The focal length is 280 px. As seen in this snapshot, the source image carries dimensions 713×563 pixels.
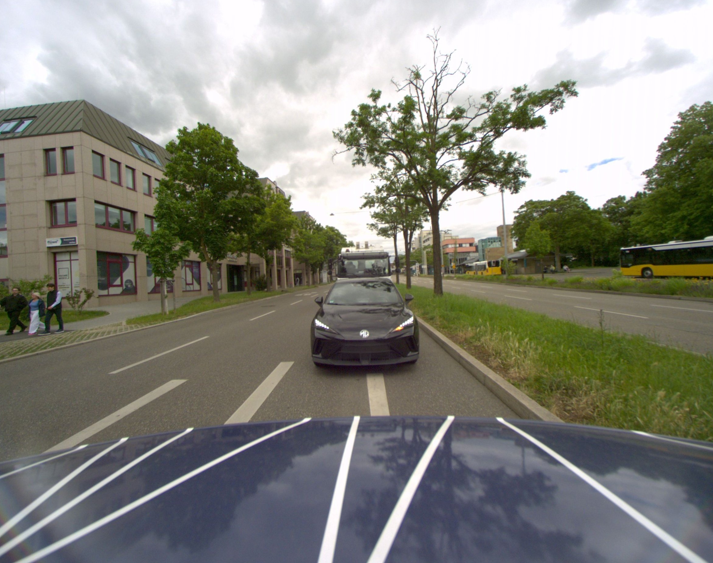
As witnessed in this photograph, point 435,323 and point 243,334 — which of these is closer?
point 435,323

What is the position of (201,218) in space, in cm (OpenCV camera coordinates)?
(-991, -402, 1773)

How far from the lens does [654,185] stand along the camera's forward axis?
2605 centimetres

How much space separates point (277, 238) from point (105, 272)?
12.6 meters

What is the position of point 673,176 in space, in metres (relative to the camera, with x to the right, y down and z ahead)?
(28.98, -9.64, 25.22)

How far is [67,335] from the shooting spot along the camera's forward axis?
10.4 meters

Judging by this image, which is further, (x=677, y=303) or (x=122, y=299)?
(x=122, y=299)

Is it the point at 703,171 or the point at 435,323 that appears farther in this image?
the point at 703,171

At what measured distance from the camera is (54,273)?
17.8m

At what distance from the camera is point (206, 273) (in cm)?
2883

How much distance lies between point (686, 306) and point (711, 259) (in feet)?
46.0

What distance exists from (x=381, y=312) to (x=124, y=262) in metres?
23.1

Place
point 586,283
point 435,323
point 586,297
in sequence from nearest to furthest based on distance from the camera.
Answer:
point 435,323 < point 586,297 < point 586,283

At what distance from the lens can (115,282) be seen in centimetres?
1947

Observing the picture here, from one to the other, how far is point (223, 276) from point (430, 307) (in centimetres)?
2824

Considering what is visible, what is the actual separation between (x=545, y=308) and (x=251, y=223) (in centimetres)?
1819

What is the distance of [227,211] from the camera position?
16662mm

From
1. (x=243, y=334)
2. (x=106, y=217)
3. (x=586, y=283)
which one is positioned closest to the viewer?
(x=243, y=334)

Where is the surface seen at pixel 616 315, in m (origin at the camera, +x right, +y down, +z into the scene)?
(8.75, 1.14, 9.36)

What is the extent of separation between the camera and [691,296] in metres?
12.7

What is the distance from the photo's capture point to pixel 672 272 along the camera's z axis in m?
21.8

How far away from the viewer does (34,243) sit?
1765 cm

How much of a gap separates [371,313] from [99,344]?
26.5 ft
